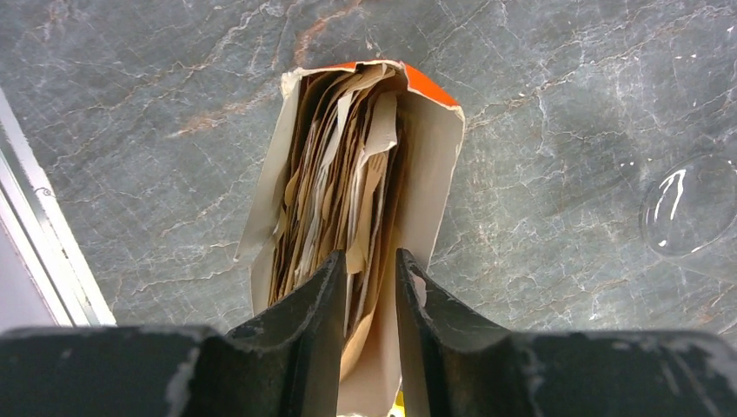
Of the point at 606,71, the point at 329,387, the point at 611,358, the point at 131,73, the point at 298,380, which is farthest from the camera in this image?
the point at 606,71

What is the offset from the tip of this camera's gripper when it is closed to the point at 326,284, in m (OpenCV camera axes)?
(-0.011, 0.002, -0.045)

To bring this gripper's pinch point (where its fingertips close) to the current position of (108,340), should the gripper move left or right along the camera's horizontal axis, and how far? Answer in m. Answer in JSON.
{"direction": "left", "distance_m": 0.022}

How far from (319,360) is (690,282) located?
0.37 metres

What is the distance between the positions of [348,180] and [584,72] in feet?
0.66

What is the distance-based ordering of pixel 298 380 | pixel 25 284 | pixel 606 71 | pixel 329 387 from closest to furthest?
pixel 298 380, pixel 329 387, pixel 606 71, pixel 25 284

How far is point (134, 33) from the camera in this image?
0.22 metres

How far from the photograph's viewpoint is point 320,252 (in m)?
0.15

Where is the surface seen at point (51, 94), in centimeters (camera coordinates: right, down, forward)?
(-19.3, -6.9, 22.3)

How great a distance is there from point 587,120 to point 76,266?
372 mm

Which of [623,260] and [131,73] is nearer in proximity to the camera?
[131,73]

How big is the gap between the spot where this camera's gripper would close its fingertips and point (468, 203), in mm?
142

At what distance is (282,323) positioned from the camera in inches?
3.10

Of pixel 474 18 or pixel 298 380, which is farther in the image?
pixel 474 18

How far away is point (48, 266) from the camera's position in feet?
0.90

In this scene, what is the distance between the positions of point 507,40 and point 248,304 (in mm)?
257

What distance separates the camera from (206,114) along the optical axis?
235 mm

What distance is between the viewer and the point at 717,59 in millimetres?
252

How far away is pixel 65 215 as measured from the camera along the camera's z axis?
0.812 feet

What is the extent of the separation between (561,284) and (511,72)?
0.17 metres

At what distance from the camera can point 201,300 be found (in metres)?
0.28

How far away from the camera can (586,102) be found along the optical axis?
25.4 centimetres

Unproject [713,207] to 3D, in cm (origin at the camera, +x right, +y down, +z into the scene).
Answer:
(26.5, -0.2, 29.1)

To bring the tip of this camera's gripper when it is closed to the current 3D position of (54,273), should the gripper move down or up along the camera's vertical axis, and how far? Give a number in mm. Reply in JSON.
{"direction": "down", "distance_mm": 28}

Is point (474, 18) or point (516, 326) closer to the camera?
point (474, 18)

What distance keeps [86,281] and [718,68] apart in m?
0.47

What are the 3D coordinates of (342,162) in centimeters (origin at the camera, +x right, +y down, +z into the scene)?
(-1.2, -1.7, 13.9)
